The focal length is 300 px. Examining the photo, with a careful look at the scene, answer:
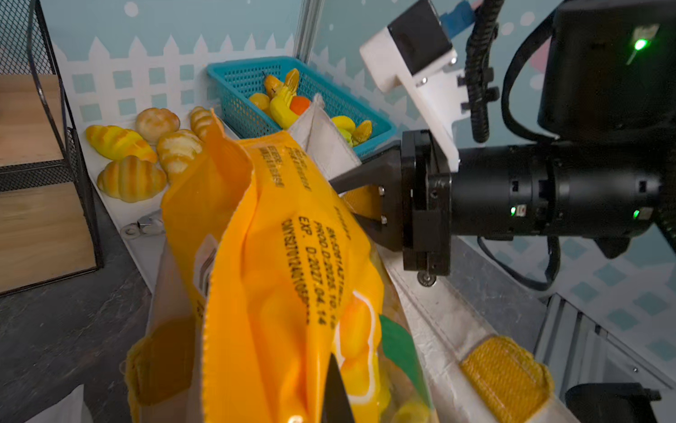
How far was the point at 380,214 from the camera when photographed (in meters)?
0.235

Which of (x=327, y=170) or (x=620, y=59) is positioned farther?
(x=327, y=170)

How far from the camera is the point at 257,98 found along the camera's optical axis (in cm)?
66.4

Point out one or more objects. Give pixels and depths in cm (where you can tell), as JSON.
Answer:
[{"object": "yellow-orange snack packet", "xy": [282, 289]}, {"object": "cream tote", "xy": [457, 313], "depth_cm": 24.0}]

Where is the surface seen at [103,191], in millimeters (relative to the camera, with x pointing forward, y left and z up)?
(421, 352, 28)

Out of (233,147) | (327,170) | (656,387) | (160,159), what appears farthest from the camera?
(656,387)

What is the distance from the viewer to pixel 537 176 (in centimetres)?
18.7

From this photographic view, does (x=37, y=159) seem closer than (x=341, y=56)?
Yes

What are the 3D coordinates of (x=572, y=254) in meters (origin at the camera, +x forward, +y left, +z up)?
(0.565, -0.397, -0.067)

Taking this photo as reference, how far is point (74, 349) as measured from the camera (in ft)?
0.988

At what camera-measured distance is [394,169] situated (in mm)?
199

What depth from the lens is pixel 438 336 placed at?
233 mm

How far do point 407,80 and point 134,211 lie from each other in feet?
1.398

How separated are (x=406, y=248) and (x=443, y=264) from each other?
23mm

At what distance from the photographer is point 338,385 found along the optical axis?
0.065 metres

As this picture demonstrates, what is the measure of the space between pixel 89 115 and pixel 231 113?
0.816 feet

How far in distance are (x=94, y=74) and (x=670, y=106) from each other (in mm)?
656

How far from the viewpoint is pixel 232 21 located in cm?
58.8
